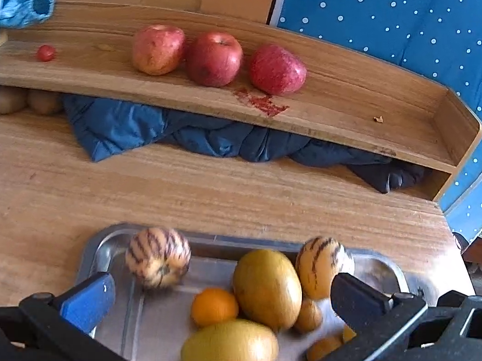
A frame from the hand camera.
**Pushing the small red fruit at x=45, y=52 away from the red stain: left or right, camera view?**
left

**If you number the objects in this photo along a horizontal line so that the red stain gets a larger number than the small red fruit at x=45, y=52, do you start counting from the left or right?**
left

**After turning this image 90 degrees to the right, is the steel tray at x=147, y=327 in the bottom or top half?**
top

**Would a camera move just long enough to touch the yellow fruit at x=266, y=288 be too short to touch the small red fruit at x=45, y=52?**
yes

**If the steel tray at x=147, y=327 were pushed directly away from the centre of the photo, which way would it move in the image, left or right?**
left

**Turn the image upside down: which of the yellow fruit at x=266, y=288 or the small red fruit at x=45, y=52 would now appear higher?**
the yellow fruit

